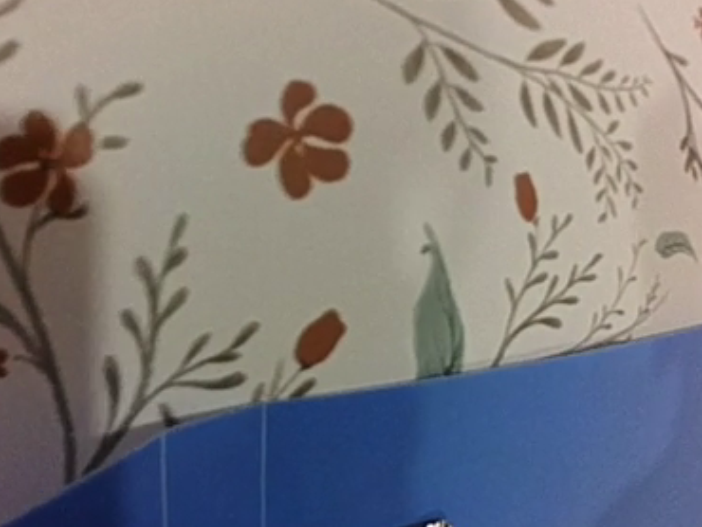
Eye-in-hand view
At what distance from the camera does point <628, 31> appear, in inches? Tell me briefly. The image puts point <628, 31> at a depth of 5.3 inches.
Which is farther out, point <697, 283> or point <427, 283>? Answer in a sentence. Comparing point <427, 283> and point <697, 283>, the more distant object is point <697, 283>.
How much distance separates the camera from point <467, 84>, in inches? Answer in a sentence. The distance from the camera to point <467, 84> comes out to 4.2 inches.
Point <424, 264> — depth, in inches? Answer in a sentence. From where the picture was taken, point <424, 264> is about 4.1 inches away.
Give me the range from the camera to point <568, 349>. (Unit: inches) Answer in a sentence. From the viewpoint of this photo, point <568, 349> is 5.1 inches away.
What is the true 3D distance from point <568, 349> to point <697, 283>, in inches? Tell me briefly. Straight-line distance, point <568, 349> to point <697, 283>: 2.4 inches.
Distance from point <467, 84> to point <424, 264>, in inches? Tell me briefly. The Euclidean distance from point <424, 264> to point <467, 84> measures 1.3 inches.
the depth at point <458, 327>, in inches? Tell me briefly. The distance from the camera to point <458, 327> is 4.4 inches.
